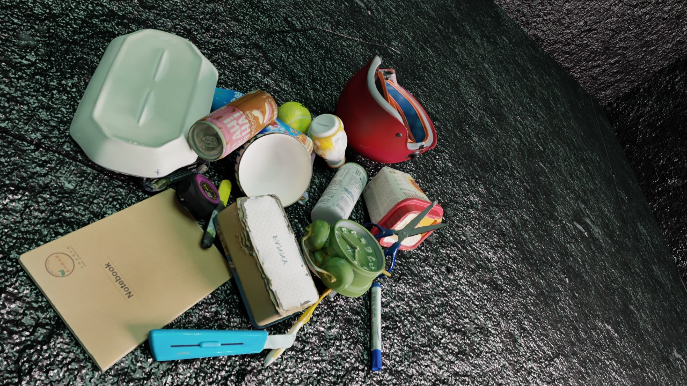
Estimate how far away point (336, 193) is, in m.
0.82
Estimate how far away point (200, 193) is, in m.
0.64
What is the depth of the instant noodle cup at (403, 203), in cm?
91.3
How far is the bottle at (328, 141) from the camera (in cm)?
87.8
